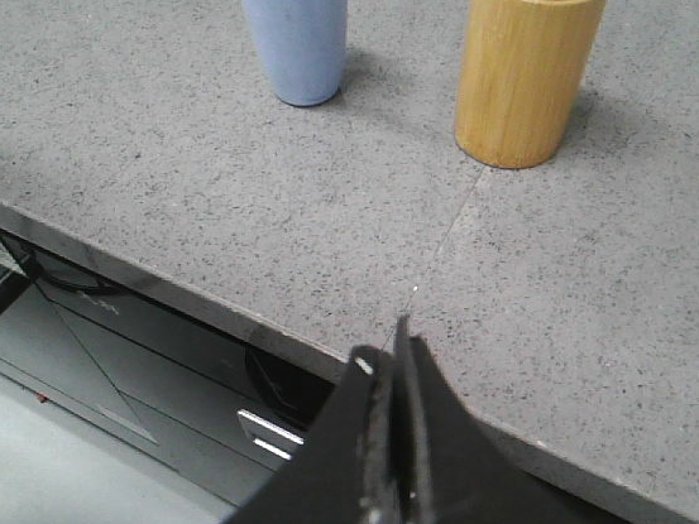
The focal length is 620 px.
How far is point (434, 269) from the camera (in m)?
0.391
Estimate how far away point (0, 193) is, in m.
0.436
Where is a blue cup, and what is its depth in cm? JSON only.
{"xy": [297, 27], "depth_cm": 42.4}
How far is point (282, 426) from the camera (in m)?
0.594
